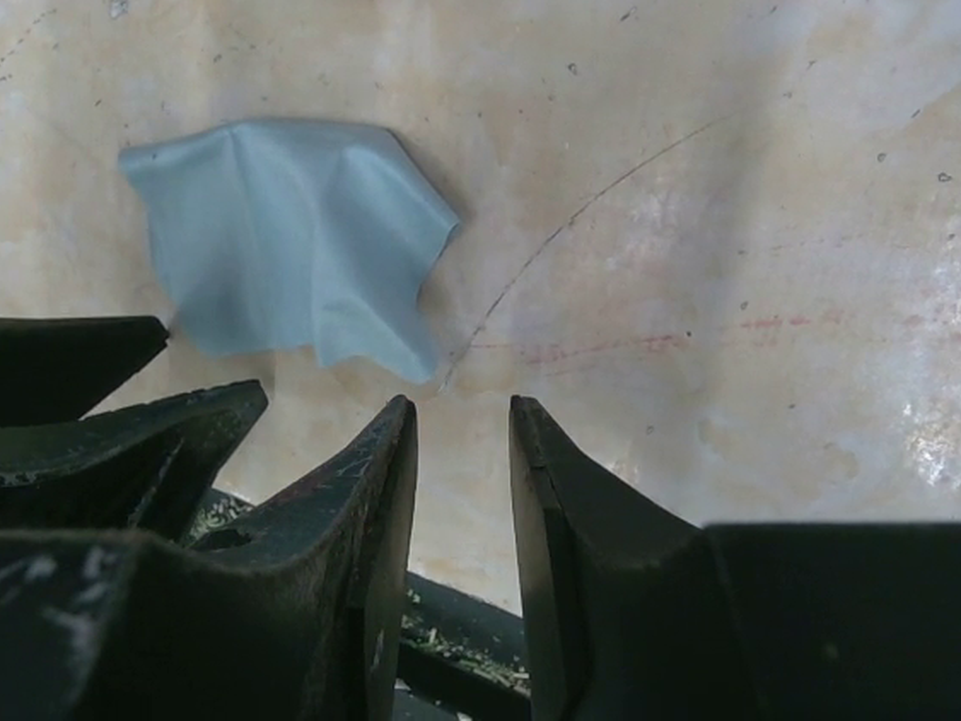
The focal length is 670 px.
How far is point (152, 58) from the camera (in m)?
0.223
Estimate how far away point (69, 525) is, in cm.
16.2
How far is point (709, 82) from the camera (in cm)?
15.5
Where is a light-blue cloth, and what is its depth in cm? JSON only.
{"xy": [299, 233], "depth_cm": 19.4}
